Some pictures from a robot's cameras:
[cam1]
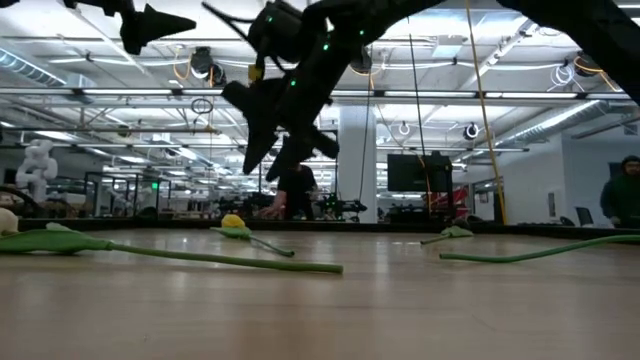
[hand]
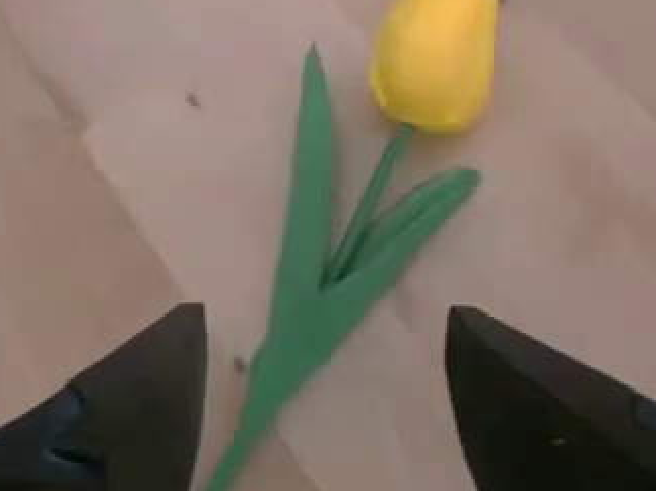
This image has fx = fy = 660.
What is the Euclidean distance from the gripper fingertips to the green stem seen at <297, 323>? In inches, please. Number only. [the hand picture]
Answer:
2.9
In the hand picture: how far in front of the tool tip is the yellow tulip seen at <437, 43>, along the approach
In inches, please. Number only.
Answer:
3.3
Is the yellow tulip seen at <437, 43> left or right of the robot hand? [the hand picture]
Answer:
right
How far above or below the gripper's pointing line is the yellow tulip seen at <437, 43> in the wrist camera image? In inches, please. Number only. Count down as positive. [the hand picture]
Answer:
-1.5
